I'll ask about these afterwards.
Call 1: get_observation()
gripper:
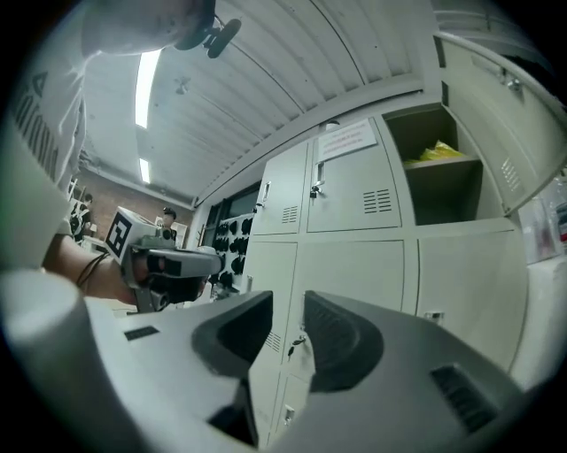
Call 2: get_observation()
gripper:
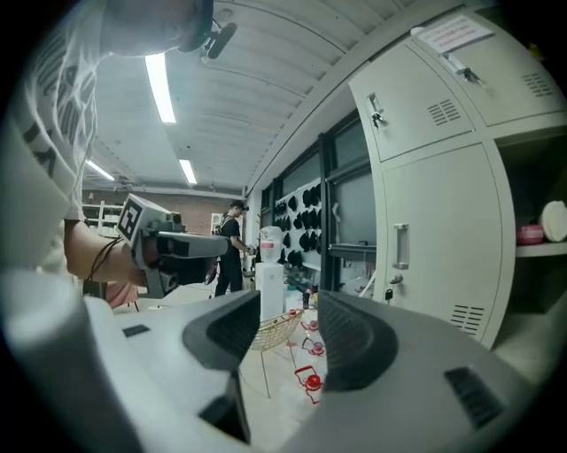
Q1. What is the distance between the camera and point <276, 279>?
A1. 159.9 cm.

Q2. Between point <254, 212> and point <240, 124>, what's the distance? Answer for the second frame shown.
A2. 250.4 cm.

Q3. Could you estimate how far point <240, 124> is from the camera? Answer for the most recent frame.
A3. 175.4 cm.

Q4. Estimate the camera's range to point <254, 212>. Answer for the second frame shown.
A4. 391.4 cm.

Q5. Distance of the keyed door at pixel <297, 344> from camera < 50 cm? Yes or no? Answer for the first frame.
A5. Yes.

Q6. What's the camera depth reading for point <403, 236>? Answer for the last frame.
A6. 25.8 cm.

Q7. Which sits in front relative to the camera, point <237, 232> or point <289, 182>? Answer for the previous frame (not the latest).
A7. Point <289, 182>.

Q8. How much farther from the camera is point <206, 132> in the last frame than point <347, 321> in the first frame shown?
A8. 176.1 cm.

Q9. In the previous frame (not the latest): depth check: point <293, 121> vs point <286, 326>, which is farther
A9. Point <293, 121>.

